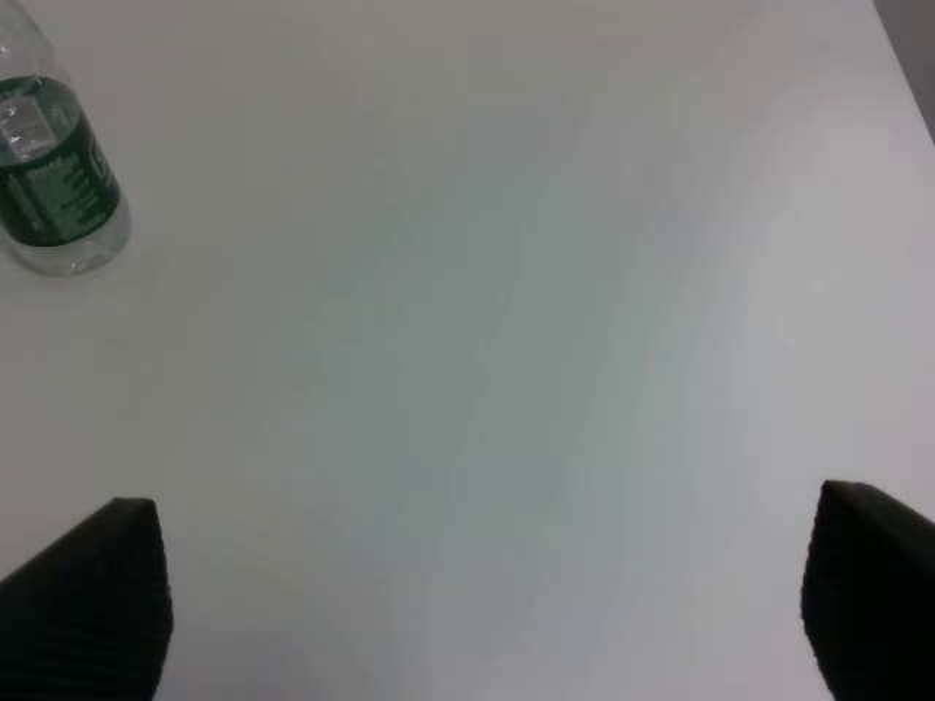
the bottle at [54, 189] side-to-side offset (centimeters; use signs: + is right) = -16
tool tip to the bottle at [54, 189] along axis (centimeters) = 25
